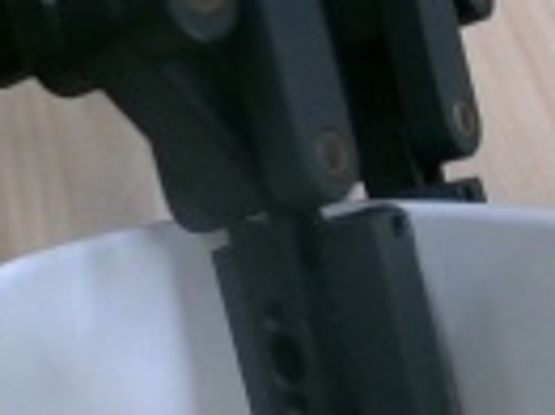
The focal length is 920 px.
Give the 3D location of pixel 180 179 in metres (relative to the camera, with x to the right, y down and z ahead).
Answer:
(-0.010, -0.003, 0.095)

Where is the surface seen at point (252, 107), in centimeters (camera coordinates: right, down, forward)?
(-0.3, -1.0, 9.2)

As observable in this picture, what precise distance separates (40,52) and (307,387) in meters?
0.042

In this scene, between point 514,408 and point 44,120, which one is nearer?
point 514,408

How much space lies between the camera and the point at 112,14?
0.084m

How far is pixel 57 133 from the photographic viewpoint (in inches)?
8.56

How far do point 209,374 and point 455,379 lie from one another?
25mm

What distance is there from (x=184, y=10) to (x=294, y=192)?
0.021m

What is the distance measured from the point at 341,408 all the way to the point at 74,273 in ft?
0.097

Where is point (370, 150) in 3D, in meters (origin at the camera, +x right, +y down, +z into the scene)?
(0.012, -0.007, 0.124)

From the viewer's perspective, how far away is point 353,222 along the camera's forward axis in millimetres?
90

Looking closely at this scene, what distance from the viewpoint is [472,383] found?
9.4cm

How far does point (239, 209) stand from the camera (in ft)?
0.315

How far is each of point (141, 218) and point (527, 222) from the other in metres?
0.127

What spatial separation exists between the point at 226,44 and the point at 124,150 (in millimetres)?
131

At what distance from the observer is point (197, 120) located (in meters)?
0.089

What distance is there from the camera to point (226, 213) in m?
0.097

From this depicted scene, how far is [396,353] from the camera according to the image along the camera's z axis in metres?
0.080

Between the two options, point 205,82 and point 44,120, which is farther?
point 44,120

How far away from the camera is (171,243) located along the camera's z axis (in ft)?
0.315
